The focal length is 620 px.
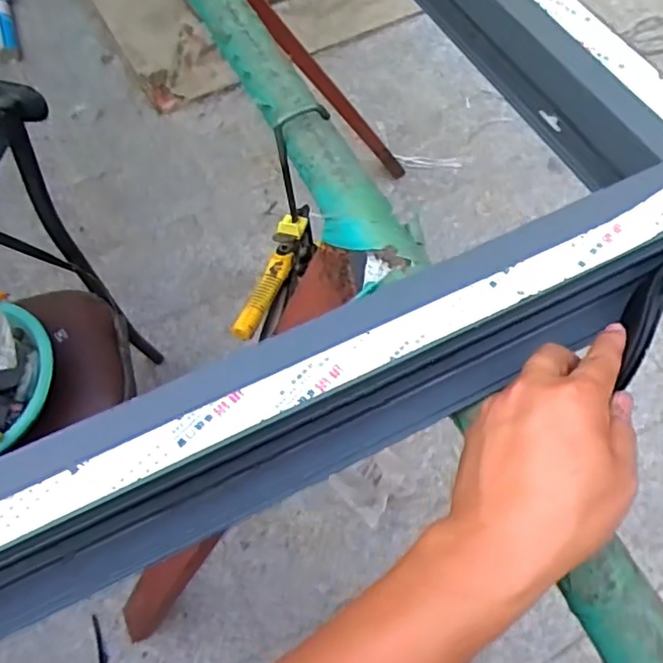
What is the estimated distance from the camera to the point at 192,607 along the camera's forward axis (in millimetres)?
1324

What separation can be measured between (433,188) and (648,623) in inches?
65.30

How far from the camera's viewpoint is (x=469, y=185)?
6.326ft

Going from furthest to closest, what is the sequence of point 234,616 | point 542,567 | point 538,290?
point 234,616
point 538,290
point 542,567

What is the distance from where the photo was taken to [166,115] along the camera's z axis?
201.1 centimetres

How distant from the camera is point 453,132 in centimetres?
208.2

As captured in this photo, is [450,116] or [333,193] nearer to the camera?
[333,193]

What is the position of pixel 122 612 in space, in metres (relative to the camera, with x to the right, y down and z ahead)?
(-0.433, 0.582, 1.285)

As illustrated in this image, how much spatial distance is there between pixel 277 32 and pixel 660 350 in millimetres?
1214

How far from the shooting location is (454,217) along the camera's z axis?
193.0cm

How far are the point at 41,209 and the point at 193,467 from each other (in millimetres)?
833

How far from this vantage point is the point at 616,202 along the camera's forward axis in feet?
1.42

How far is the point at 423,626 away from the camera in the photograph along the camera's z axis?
0.31 metres

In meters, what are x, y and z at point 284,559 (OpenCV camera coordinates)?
(-0.107, 0.518, 1.408)

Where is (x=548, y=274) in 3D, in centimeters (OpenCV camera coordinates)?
(13.8, -3.6, 39.3)

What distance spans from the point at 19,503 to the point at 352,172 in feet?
1.18

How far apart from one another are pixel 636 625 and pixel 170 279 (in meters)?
1.49

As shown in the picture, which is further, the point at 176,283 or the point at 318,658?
the point at 176,283

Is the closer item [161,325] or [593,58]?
[593,58]

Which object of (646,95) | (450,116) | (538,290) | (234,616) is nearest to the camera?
(538,290)

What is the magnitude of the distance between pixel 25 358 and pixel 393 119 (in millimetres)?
1436

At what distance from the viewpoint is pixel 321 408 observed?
0.38 meters

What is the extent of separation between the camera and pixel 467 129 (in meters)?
2.06
